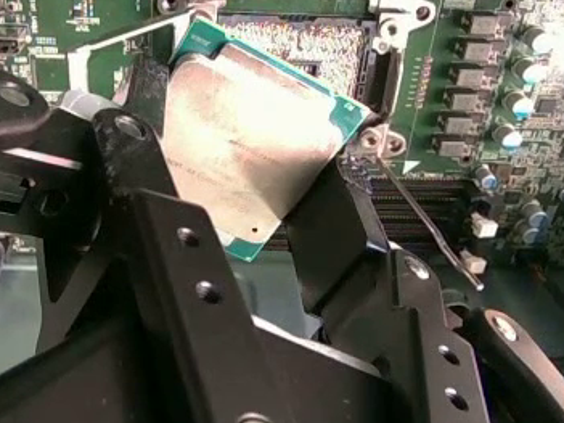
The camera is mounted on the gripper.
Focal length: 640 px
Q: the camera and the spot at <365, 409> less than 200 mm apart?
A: yes
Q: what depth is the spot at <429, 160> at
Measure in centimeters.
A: 28 cm
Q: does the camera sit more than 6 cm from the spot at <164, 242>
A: yes
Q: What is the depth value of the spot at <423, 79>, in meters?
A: 0.26 m
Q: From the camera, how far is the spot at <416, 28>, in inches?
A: 10 in
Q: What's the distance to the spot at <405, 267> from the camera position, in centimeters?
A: 12 cm
